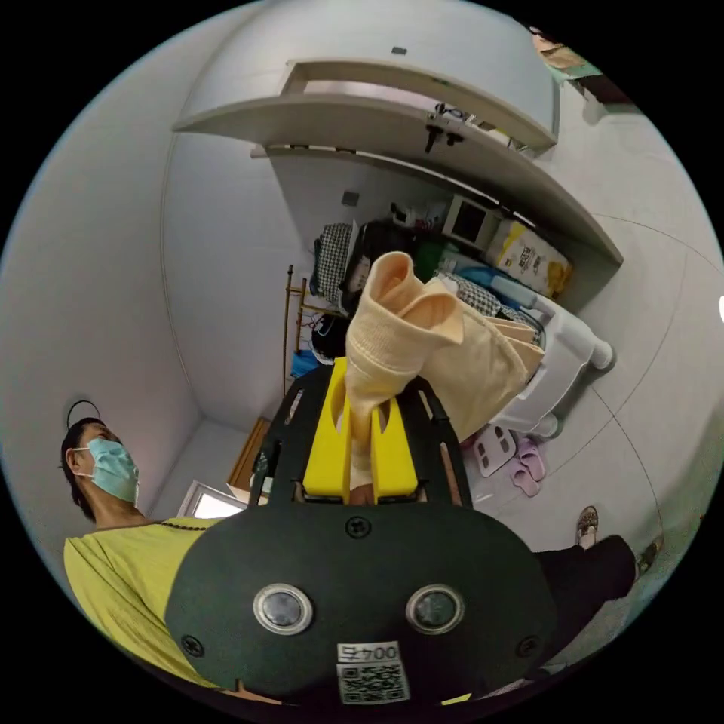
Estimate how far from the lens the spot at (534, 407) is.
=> 2.3 feet
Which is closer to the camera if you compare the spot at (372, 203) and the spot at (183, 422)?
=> the spot at (372, 203)
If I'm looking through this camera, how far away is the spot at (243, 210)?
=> 4.2 feet
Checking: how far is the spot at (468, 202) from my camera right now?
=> 2.7 feet
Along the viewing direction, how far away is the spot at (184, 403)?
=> 8.4 feet
